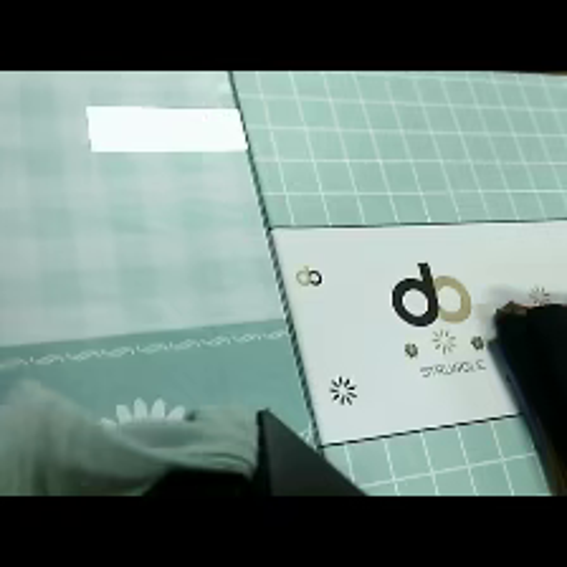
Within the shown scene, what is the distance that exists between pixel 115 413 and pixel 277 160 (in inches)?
15.12

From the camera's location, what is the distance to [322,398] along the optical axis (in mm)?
650

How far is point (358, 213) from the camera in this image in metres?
0.756

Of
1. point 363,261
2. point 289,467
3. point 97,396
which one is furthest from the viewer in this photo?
point 363,261

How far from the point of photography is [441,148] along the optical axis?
835 millimetres

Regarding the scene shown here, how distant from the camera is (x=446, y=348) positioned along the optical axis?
0.716 metres

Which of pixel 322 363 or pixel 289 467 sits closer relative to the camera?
pixel 289 467

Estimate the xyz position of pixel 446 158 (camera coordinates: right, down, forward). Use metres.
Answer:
(0.287, -0.225, 0.831)

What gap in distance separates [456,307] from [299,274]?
0.212 m

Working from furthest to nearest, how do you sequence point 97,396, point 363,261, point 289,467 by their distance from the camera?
point 363,261, point 97,396, point 289,467

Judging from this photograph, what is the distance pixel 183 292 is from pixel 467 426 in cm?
36.8

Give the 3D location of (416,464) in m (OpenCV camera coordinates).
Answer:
(0.191, 0.168, 0.653)

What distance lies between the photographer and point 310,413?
2.101ft

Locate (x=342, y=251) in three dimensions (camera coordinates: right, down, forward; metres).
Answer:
(0.122, -0.080, 0.729)

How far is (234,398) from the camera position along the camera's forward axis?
62.2cm

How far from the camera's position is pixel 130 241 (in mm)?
660

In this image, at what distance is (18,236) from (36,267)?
41 mm

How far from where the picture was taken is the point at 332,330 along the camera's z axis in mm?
684

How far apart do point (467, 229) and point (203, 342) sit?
410 mm

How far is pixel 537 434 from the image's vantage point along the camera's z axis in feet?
2.280

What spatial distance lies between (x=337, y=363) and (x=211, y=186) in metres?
0.264

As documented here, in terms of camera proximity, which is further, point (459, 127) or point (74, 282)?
point (459, 127)
